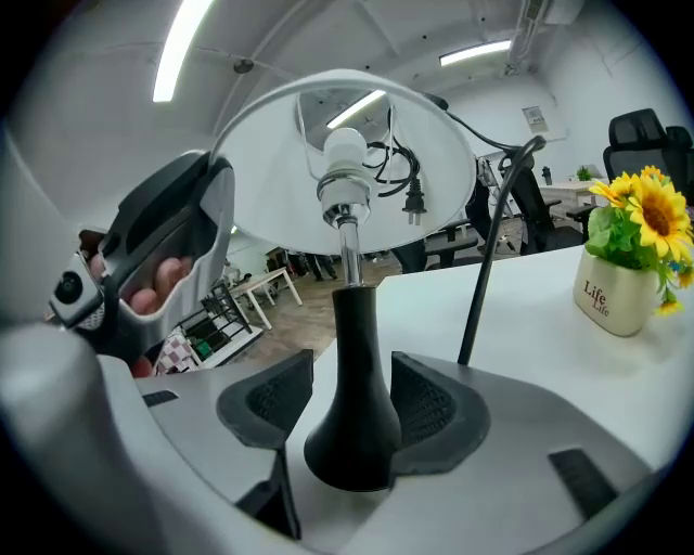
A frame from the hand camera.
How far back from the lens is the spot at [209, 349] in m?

2.17 m

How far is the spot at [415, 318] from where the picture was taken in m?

0.29 m

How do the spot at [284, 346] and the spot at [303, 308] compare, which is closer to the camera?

The spot at [284, 346]

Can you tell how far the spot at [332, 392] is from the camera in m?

0.20 m

